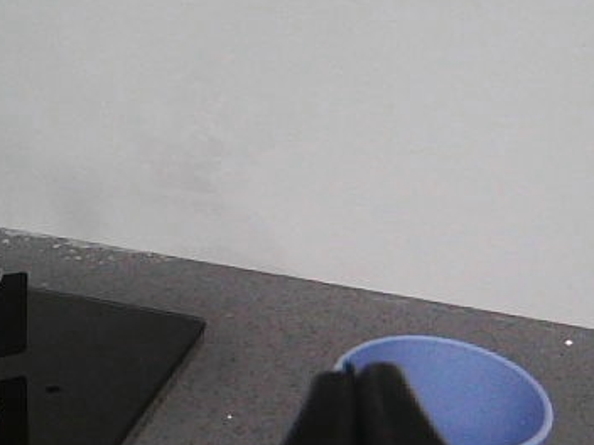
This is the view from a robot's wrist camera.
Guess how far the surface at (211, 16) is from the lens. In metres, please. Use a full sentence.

The surface at (211, 16) has a depth from the camera of 0.590 meters.

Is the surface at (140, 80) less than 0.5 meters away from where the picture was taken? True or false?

false

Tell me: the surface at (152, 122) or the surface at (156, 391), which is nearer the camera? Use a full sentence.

Comparing how far the surface at (152, 122) and the surface at (156, 391) are from the camera, the nearer is the surface at (156, 391).

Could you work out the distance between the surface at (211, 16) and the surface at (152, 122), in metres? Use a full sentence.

The distance from the surface at (211, 16) to the surface at (152, 122) is 0.092 meters.

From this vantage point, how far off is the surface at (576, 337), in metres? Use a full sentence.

The surface at (576, 337) has a depth from the camera of 0.578 meters.

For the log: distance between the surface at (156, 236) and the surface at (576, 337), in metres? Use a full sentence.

The 3D distance between the surface at (156, 236) and the surface at (576, 337) comes to 0.326 meters.

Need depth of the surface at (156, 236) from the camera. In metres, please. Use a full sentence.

From the viewpoint of this photo, the surface at (156, 236) is 0.656 meters away.

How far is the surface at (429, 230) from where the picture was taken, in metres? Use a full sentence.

The depth of the surface at (429, 230) is 0.612 meters.

